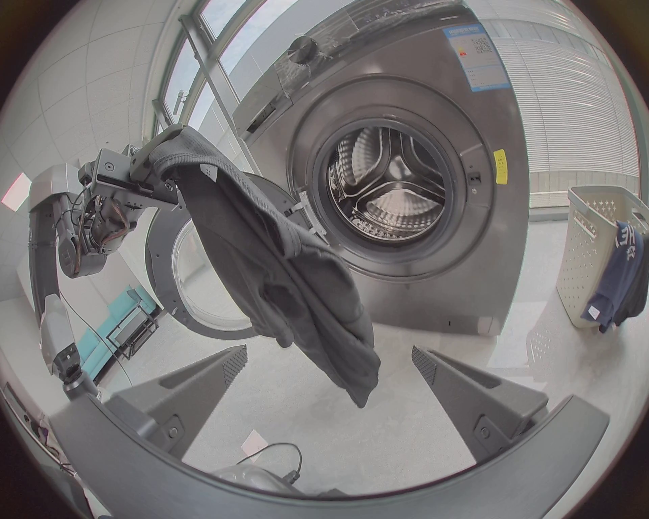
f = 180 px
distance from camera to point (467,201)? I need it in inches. Its depth is about 9.8 inches.
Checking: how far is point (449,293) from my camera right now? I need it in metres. Maybe 0.371 metres.
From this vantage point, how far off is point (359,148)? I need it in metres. It's roughly 0.552 metres from the lens.
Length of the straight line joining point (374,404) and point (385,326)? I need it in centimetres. Approximately 27.3 centimetres.
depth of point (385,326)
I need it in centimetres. About 59.5 centimetres.
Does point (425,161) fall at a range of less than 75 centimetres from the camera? Yes.
